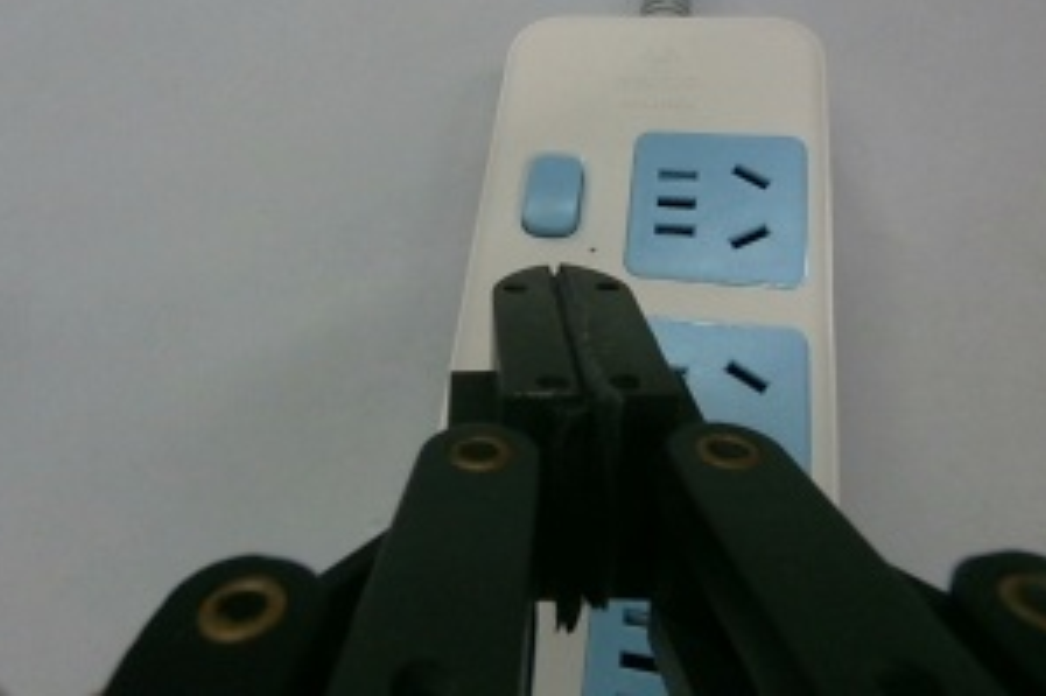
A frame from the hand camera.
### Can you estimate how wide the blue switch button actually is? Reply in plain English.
Maybe 11 mm.

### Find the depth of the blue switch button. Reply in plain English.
It's about 158 mm away.

